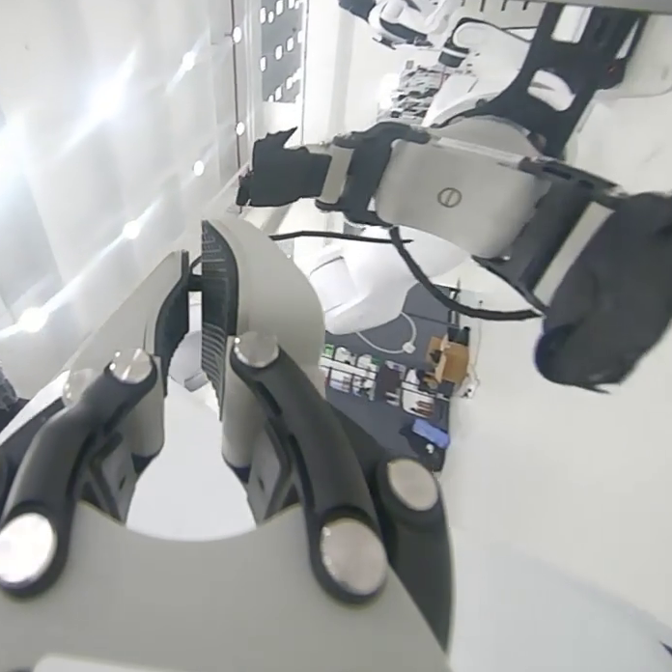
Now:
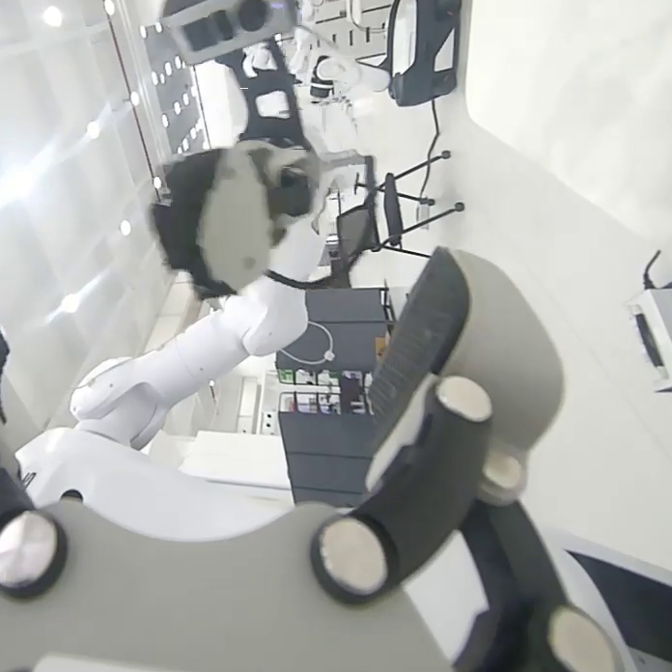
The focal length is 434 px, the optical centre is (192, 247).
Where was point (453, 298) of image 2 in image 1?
moved
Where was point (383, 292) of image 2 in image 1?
[453, 292]
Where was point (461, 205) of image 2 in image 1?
hidden
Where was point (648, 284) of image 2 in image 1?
out of view
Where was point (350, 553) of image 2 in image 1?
on the gripper
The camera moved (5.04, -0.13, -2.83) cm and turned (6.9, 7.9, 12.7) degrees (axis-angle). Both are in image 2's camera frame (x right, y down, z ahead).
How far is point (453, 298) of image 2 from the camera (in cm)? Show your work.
Same point in image 1: it moved, so can't triangulate
Estimated depth ≈ 9.5 cm
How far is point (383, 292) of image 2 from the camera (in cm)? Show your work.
Same point in image 1: (453, 292)
Lens distortion: small
With the camera's turn undone = (453, 292) rotated by (-6.9, -7.9, -12.7) degrees = (389, 291)
Parallax in x = 389 − 383 = 6 px, too small to triangulate
Estimated depth ≈ 454.6 cm
